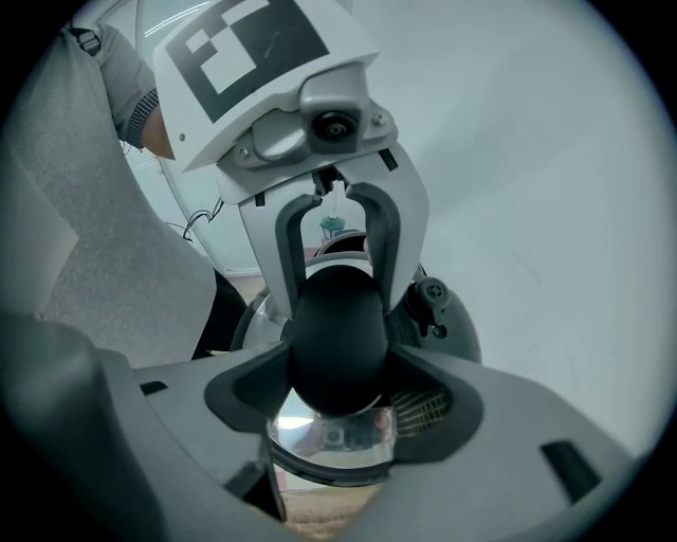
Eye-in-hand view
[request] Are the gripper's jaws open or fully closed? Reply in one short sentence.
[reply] The gripper's jaws are open.
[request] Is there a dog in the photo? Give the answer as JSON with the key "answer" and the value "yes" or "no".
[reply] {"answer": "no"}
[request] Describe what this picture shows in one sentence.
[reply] A fisheye view shows pale gripper fingers on either side of a rounded black object above a shiny metallic surface, with a black-and-white square marker at the top and a person in a grey top on the left.
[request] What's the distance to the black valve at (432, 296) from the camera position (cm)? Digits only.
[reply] 11.1
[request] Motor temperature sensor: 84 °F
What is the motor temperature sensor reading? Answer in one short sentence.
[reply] The motor temperature sensor reads 84 °F.
